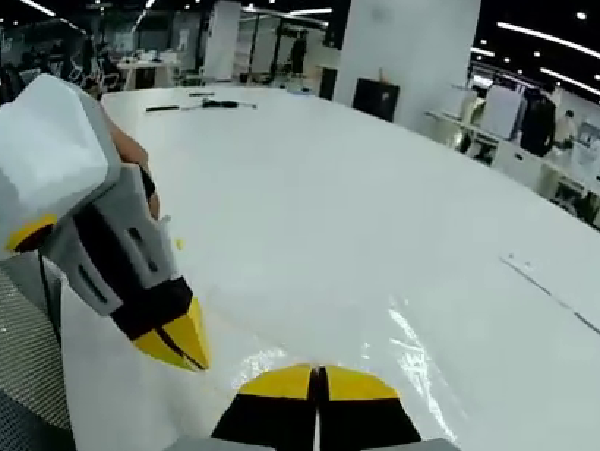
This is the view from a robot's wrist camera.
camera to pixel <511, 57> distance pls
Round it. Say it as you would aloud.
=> Three hundred seventy-three centimetres.
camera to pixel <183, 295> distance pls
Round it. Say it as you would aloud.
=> Seventeen centimetres.
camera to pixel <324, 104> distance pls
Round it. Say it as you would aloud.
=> One hundred forty-two centimetres.
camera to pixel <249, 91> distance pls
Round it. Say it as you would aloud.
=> One hundred forty-five centimetres.
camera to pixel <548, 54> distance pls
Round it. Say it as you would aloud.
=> Three hundred sixteen centimetres.
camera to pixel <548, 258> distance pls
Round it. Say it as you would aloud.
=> Forty-six centimetres.
